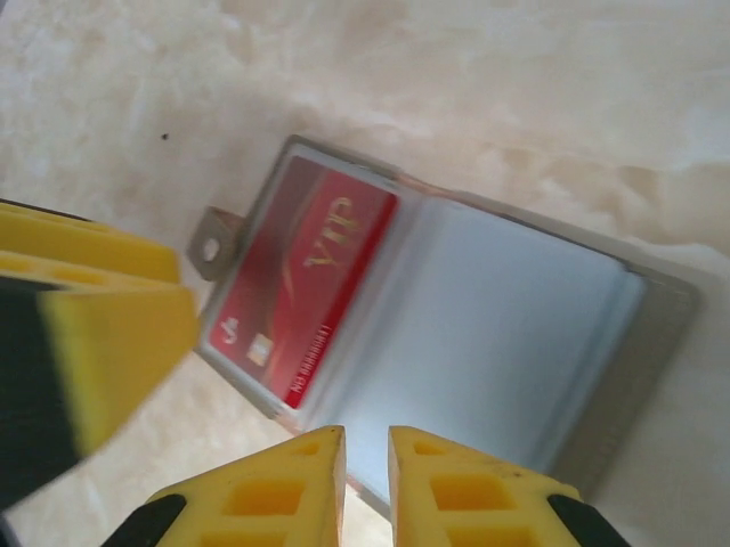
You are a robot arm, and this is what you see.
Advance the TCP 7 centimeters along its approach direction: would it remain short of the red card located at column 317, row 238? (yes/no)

yes

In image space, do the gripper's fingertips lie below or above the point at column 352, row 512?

In the image, the gripper's fingertips are above the point at column 352, row 512.

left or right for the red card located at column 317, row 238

Confirmed: left.

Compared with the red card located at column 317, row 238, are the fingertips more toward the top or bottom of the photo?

The fingertips are nearer the bottom of the photo than the red card located at column 317, row 238.

